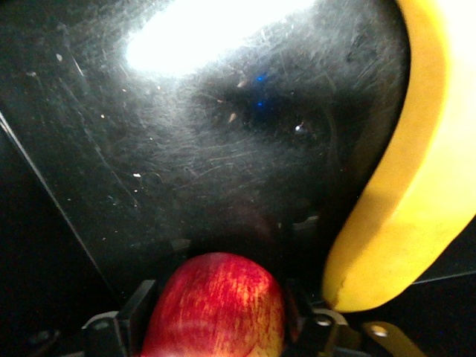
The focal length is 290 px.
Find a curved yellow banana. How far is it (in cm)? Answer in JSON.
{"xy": [417, 201], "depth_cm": 11.2}
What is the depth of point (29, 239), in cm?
15.4
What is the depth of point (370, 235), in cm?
12.7
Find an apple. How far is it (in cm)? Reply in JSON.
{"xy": [220, 305], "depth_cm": 12.5}
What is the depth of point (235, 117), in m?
0.144
